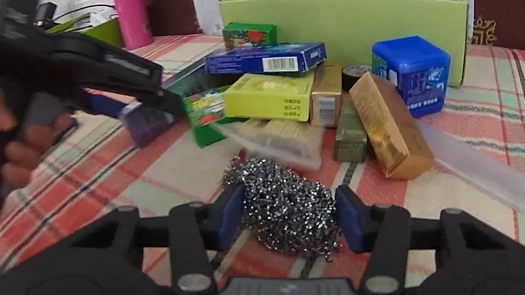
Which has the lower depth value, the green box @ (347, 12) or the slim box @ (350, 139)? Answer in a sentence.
The nearer one is the slim box.

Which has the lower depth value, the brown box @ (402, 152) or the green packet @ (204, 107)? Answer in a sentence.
The nearer one is the brown box.

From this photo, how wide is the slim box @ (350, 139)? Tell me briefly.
Roughly 2.0 cm.

